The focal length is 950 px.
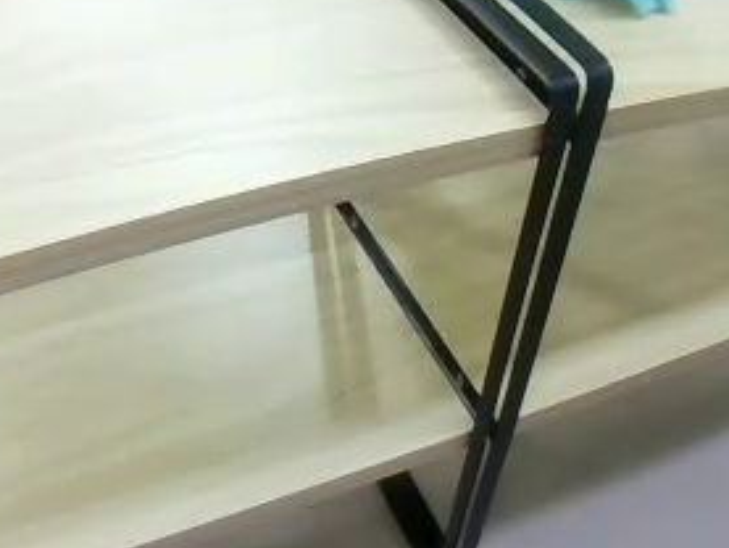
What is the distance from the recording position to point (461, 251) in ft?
1.762

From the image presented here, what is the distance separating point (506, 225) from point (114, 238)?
31.8cm

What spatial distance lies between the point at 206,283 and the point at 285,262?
4.5 centimetres

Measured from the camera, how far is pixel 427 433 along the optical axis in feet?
1.473

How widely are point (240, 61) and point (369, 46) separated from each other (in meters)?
0.049

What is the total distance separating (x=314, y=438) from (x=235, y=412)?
1.61 inches

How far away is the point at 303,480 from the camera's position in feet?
1.402

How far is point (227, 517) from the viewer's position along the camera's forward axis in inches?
16.26

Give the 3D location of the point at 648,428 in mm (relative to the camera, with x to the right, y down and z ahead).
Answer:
(203, 106, 654)

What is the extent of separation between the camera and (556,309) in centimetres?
50.7

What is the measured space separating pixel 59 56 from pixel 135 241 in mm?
100

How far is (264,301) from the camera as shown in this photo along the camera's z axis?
0.502 meters

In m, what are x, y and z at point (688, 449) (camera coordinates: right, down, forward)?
(0.231, 0.119, 0.645)

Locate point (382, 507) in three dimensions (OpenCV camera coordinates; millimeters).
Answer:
(12, 148, 598)

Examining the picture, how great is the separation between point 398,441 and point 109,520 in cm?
13.9

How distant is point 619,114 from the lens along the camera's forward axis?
1.096 feet

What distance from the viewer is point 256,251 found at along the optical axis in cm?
52.8

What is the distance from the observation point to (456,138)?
31.4 cm
